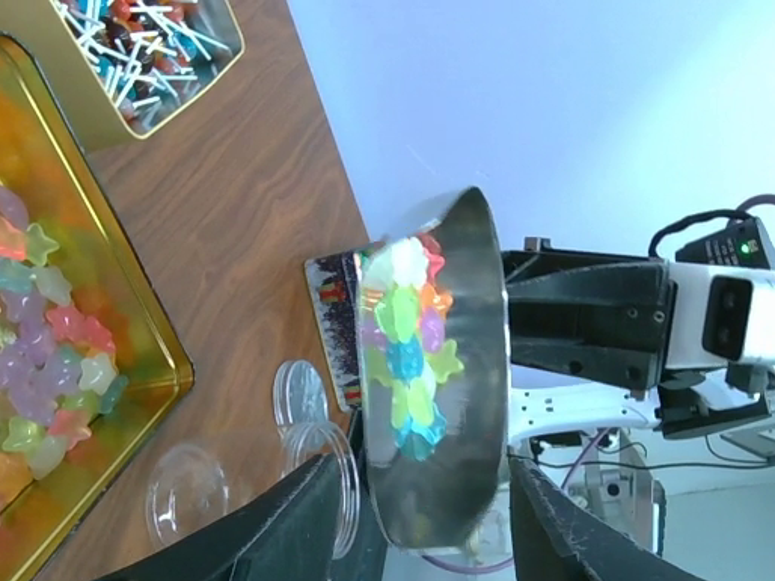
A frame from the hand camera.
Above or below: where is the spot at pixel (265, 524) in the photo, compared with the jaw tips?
below
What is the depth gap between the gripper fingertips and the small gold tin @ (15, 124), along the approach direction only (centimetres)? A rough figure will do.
16 centimetres
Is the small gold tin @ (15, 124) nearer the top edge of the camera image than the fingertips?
yes
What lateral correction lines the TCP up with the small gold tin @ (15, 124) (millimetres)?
180 millimetres left
